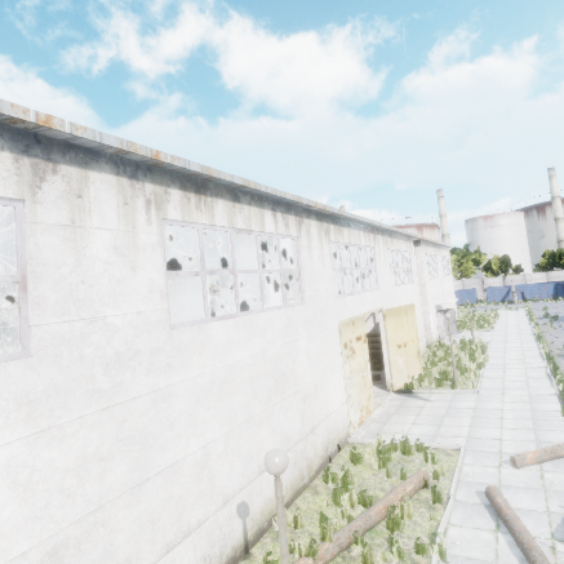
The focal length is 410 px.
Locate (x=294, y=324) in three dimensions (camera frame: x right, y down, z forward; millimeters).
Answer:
(414, 1188, 11994)

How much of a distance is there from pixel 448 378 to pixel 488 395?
291 centimetres

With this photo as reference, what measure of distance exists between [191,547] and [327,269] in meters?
8.89

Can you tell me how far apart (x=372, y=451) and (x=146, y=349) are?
8656 mm

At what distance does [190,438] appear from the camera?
319 inches

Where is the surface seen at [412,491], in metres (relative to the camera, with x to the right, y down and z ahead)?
(3.25, 5.12, 10.40)

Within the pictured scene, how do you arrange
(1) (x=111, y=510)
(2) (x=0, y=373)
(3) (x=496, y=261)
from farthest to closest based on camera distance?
(3) (x=496, y=261)
(1) (x=111, y=510)
(2) (x=0, y=373)

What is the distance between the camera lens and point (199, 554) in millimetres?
8082

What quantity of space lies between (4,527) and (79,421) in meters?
1.33

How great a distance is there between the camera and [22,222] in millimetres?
5801

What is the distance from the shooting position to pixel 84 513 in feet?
20.5

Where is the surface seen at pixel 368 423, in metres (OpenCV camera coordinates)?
(3.33, 5.32, 15.91)

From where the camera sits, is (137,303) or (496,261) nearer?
(137,303)

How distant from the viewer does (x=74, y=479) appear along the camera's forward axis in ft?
20.2

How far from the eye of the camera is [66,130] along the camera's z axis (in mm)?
5899

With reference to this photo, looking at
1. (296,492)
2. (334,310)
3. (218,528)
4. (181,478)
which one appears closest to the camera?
(181,478)

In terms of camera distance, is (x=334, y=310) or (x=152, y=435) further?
(x=334, y=310)

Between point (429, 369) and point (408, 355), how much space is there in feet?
12.0

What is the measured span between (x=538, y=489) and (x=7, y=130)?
12845 millimetres

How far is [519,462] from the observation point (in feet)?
36.1

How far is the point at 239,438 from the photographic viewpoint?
30.7 ft

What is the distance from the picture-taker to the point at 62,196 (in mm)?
6237

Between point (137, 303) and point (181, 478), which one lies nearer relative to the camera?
point (137, 303)
